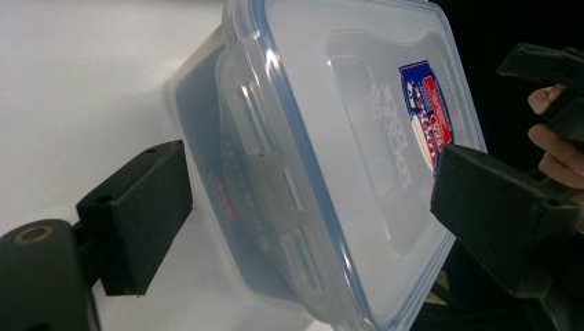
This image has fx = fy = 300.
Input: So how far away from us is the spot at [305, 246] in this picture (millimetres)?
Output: 83 mm
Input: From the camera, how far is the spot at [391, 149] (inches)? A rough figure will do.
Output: 4 in
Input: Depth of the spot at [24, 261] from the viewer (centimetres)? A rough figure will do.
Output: 5 cm
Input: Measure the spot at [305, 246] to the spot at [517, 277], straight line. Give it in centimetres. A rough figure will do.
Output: 5 cm
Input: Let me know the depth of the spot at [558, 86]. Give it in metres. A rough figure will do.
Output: 0.25 m
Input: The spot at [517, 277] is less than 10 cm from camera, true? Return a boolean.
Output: True
